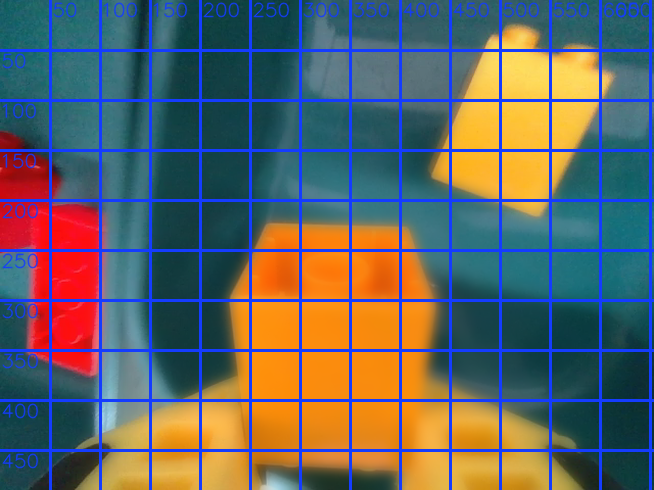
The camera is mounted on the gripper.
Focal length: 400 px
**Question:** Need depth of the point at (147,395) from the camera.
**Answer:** about 11.1 centimetres

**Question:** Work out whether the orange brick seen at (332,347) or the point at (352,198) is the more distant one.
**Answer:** the point at (352,198)

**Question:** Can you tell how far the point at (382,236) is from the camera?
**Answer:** about 8.2 centimetres

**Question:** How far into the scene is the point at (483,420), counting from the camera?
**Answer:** about 6.9 centimetres

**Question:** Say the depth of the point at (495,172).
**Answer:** about 10.9 centimetres

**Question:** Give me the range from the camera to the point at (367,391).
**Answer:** about 6.7 centimetres

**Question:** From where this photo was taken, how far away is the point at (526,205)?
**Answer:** about 11.0 centimetres

